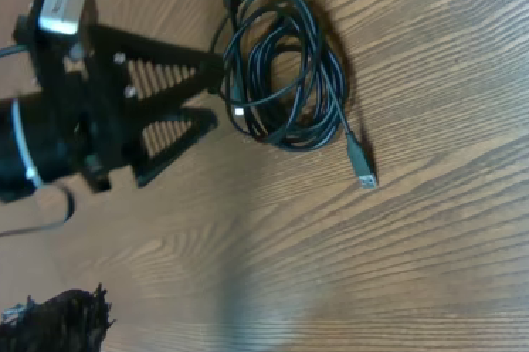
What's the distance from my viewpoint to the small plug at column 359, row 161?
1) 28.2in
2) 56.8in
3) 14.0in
3
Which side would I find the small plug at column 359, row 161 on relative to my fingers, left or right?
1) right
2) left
1
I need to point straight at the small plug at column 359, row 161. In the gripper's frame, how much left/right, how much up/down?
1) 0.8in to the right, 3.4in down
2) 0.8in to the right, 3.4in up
1
